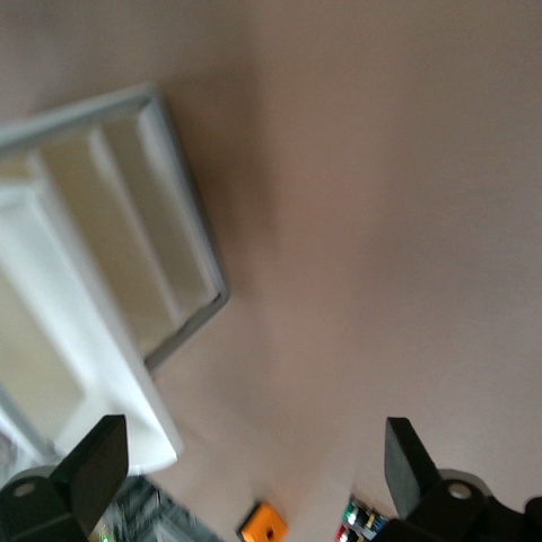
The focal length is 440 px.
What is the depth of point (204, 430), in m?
0.928
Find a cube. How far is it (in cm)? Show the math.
Position in the image: (267, 522)
Endpoints: (243, 521), (285, 521)
Size in pixels = 285 - 243 = 42 px
Actual size ~ 9.0 cm
Distance = focal length * actual size / size in pixels = 440 * 9.0 / 42 = 94.3 cm
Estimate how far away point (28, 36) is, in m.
0.553
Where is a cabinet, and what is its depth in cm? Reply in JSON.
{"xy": [88, 293], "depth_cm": 35.8}
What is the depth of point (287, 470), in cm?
79.4
